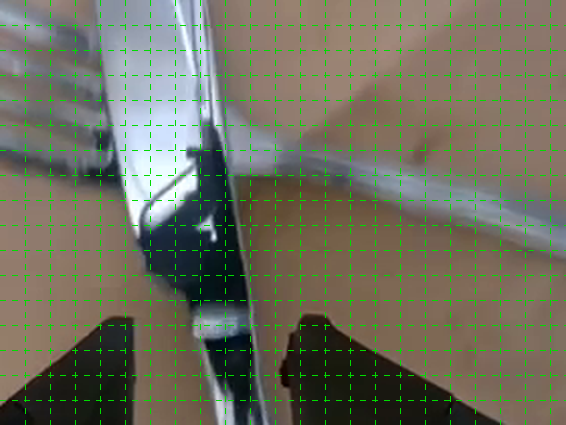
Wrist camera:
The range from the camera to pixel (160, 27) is 11.1 cm.
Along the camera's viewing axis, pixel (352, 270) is 12.4 cm out.
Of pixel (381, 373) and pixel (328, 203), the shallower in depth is pixel (381, 373).
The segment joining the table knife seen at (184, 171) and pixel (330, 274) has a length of 3.3 cm.
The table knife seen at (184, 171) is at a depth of 11.2 cm.
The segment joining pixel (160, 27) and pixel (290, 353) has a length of 5.9 cm.
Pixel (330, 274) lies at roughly 12.3 cm from the camera.
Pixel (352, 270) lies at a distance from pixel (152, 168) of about 4.1 cm.
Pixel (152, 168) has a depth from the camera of 11.1 cm.
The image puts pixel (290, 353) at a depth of 10.9 cm.
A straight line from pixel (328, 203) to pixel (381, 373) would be 4.4 cm long.
